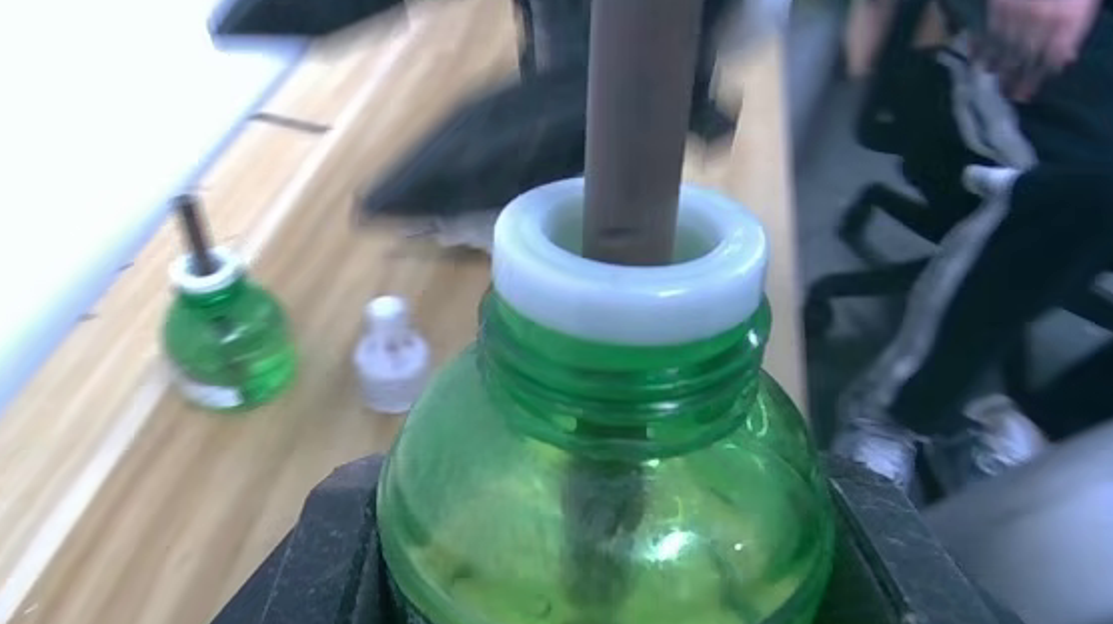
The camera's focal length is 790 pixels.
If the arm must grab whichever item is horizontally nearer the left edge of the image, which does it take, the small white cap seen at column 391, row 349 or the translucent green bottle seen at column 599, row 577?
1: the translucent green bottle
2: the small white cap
2
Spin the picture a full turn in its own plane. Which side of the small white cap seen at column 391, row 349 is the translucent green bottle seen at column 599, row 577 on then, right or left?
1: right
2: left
1
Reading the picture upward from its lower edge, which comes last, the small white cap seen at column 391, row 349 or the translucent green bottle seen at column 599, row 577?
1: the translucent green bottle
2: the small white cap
2
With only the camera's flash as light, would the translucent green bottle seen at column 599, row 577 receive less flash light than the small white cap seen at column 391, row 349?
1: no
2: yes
1
